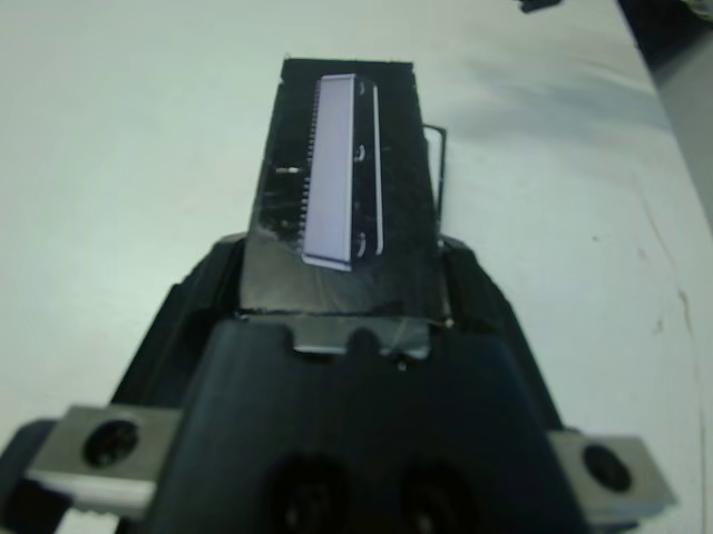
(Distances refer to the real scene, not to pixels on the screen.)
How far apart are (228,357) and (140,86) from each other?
0.862 feet

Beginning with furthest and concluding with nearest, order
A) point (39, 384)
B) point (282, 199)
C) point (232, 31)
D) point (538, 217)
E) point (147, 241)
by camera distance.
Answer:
point (232, 31), point (538, 217), point (147, 241), point (39, 384), point (282, 199)

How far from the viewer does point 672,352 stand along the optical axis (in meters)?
0.184

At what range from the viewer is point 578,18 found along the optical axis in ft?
1.285

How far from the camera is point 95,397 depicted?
0.133 m

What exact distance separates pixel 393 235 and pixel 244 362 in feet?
0.177

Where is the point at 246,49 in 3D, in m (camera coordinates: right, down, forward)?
(-0.075, -0.182, 0.272)

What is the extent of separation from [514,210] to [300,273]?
191mm

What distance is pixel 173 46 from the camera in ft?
0.860

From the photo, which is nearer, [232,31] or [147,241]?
[147,241]

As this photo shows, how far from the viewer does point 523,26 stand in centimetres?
35.7

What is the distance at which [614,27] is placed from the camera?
15.59 inches

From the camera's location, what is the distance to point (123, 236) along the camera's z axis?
172 millimetres

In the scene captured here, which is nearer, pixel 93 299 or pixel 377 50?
pixel 93 299

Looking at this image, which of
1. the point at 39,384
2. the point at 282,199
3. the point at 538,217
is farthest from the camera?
the point at 538,217

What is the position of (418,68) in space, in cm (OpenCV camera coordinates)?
(7.2, -17.8, 29.1)

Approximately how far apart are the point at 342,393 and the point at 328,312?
32 mm

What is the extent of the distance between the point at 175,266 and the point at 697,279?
1.076ft

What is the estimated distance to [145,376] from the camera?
0.064 m

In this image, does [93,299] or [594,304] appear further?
[594,304]

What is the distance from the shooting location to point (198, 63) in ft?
0.836

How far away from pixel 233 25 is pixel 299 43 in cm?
6.1

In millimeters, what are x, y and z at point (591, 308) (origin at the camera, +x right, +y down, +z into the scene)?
(148, 23, 190)
